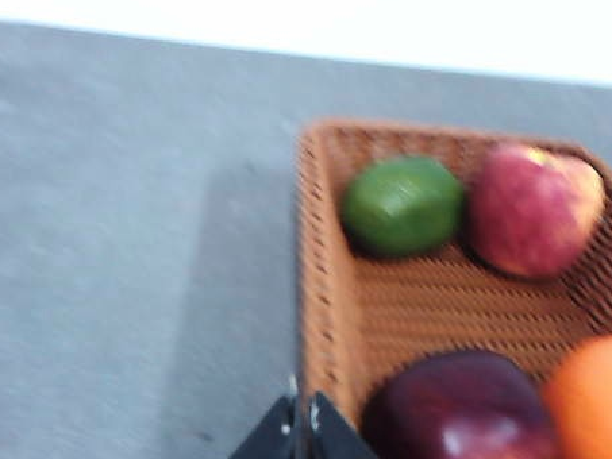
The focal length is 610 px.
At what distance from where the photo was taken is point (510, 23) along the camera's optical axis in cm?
70.5

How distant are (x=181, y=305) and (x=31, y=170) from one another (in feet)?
0.595

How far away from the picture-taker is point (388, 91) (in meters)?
0.654

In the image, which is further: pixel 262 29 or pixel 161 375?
pixel 262 29

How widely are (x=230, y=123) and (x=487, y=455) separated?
405 mm

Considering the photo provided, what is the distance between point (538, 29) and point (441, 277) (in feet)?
1.533

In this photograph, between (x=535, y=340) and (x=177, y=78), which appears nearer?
(x=535, y=340)

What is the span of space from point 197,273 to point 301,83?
343 mm

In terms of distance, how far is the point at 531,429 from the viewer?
202 mm

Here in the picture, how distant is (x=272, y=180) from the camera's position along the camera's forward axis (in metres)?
0.464

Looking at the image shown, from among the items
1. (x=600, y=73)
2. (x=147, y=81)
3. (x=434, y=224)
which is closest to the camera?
(x=434, y=224)

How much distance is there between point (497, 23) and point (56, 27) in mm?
494

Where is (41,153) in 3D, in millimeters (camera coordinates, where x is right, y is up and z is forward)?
(-195, 56, 459)

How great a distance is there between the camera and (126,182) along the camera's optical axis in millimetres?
437

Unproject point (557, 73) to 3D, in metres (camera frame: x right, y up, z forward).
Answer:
(0.296, 0.183, 0.738)

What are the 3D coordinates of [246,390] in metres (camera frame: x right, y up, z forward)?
(-0.028, -0.077, 0.287)

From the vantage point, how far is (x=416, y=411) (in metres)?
0.204

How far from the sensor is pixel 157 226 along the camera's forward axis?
39.5 centimetres

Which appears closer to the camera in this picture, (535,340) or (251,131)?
(535,340)

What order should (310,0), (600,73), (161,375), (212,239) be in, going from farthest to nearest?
(600,73) → (310,0) → (212,239) → (161,375)

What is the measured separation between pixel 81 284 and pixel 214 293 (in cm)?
7.3

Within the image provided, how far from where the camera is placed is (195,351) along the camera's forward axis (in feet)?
1.001

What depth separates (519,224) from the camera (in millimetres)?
336
